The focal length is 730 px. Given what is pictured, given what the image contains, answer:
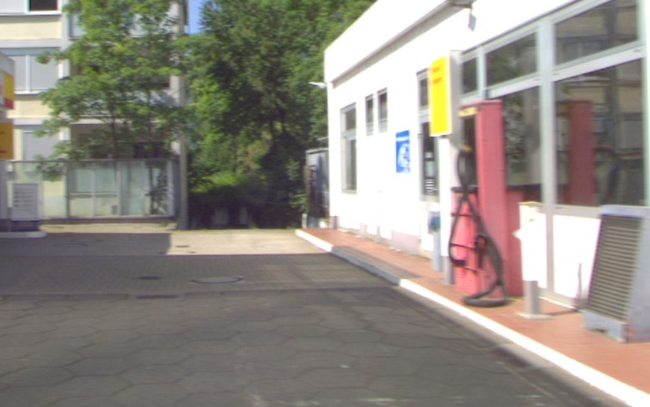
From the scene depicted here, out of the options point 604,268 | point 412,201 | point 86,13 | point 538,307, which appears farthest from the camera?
point 86,13

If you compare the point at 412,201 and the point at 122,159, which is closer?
the point at 412,201

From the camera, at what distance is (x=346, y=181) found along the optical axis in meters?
18.5

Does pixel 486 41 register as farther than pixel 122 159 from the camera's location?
No

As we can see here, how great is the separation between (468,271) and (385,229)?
19.5ft

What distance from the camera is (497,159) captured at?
812 centimetres

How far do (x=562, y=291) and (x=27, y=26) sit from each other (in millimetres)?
22883

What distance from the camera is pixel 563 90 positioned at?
7.98 m

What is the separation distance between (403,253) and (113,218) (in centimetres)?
1295

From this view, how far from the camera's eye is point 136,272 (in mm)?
11660

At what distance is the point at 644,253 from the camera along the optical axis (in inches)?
241

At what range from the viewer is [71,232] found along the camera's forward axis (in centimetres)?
1974

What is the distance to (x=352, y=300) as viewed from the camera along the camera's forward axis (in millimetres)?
8932

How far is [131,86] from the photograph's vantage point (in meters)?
21.8

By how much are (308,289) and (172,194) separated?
1451 centimetres

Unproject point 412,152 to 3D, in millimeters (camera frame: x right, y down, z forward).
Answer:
(1387, -815, 12465)

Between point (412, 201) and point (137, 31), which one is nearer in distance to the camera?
point (412, 201)

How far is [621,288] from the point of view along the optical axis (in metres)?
6.34

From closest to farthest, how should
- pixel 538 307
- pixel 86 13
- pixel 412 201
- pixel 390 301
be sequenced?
1. pixel 538 307
2. pixel 390 301
3. pixel 412 201
4. pixel 86 13

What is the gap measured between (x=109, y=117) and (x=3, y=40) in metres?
5.61

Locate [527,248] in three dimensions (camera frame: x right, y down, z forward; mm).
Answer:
(1811, 379, 7147)

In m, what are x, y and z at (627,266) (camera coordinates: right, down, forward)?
(2.35, 0.47, 6.33)

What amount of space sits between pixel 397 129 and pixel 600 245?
6530 millimetres
